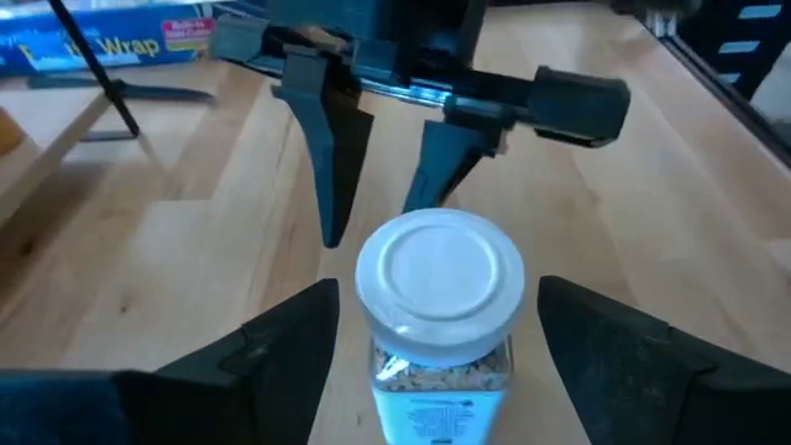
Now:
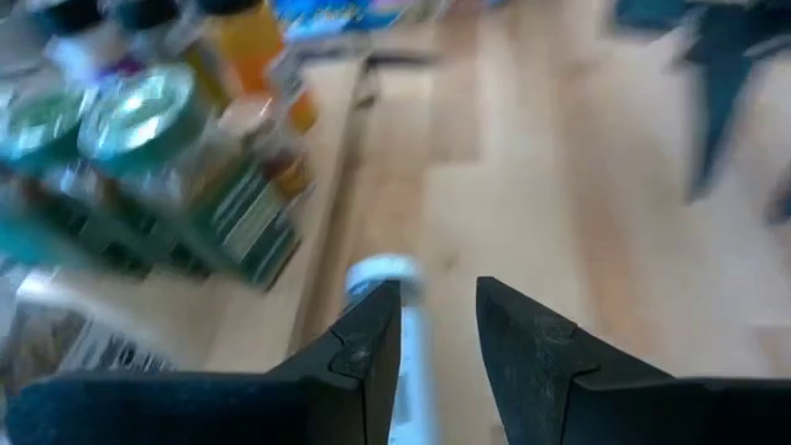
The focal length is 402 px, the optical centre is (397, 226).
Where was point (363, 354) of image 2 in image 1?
on the gripper
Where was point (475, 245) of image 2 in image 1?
[162, 286]
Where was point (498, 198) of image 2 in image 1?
[209, 236]
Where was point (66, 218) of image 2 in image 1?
out of view
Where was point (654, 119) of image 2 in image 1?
[388, 162]
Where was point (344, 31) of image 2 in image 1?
[138, 65]
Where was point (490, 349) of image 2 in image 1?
on the gripper
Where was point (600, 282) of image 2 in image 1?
hidden
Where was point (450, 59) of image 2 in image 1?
[229, 99]
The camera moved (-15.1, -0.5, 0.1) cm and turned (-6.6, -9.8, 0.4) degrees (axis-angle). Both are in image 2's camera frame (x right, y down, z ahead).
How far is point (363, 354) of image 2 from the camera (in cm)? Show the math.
Match in image 1: it moves with the camera, so can't triangulate
Estimated depth ≈ 6.4 cm
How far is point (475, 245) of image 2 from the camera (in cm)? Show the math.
Match in image 1: (162, 286)
Lens distortion: small
Corrected for the turn = (162, 286) rotated by (6.6, 9.8, -0.4) degrees = (249, 238)
Shift in x = 249 - 475 = -226 px
Pixels from centre = 249 - 397 = -148 px
Depth = (focal length × move right - pixels from centre × move ahead) / shift = (402 × (-15.1) - (-148) × 0.1) / (-226) = (-6070.2 - (-14.8)) / (-226) = -6055.4 / (-226) = 26.8 cm
